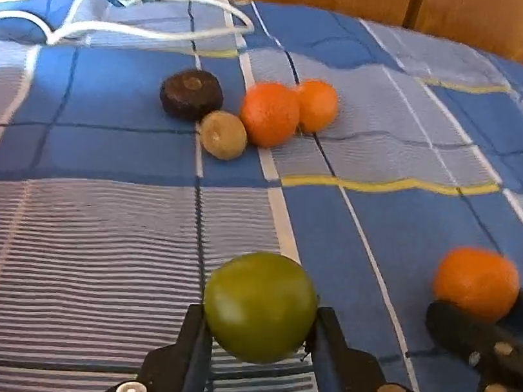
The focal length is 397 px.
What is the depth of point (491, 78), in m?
0.401
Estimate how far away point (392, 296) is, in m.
0.170
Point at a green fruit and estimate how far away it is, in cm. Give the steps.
Location: (260, 306)
Edges: (207, 322), (316, 292)
Apparent size = √((316 - 207)² + (322 - 292)²) = 113 px
Physical size ≈ 3.1 cm
Depth = focal length × physical size / apparent size = 397 × 3.1 / 113 = 10.9 cm
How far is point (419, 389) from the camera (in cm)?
13.6
